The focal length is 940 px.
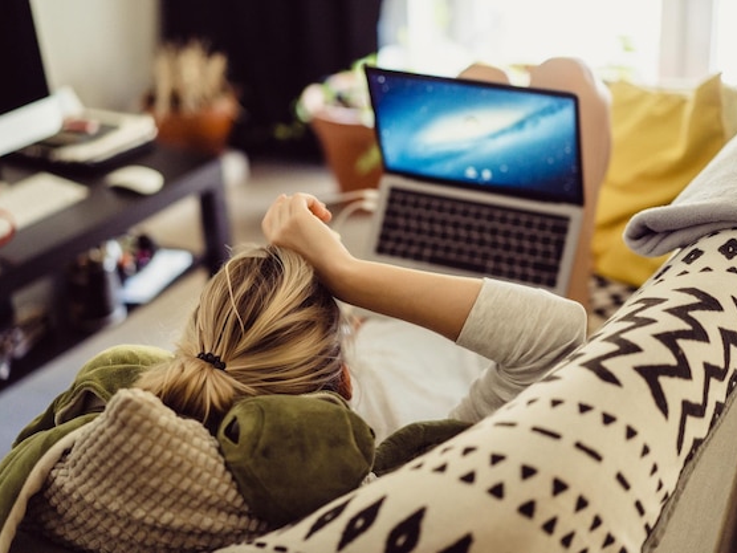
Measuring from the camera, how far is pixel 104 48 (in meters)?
3.14

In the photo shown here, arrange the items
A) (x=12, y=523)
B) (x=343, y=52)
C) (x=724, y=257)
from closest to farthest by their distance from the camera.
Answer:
1. (x=12, y=523)
2. (x=724, y=257)
3. (x=343, y=52)

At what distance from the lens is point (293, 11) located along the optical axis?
3199 millimetres

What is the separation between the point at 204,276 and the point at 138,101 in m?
0.95

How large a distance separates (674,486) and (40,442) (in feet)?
1.96

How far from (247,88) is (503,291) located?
2.51 m

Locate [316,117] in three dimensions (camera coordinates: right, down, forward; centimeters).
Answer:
(-15, -47, 276)

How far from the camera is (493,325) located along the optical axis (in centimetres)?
109

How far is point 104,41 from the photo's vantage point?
314 cm

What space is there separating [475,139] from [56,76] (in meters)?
1.87

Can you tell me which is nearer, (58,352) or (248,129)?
(58,352)

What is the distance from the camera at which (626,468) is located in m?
0.76

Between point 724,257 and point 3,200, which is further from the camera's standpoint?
point 3,200

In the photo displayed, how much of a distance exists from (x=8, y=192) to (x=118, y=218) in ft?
0.91

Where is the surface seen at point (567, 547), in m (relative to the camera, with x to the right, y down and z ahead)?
(0.15, 0.20, 0.71)

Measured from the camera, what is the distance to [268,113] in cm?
338

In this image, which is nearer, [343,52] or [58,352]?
[58,352]

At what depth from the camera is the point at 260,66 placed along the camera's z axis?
10.9ft

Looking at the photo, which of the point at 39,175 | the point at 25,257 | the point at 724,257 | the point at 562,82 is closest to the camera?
the point at 724,257

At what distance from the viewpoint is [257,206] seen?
3.15 metres

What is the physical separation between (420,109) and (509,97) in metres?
0.16

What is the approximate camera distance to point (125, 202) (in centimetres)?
208

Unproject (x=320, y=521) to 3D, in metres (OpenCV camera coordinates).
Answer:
(-0.04, 0.19, 0.74)
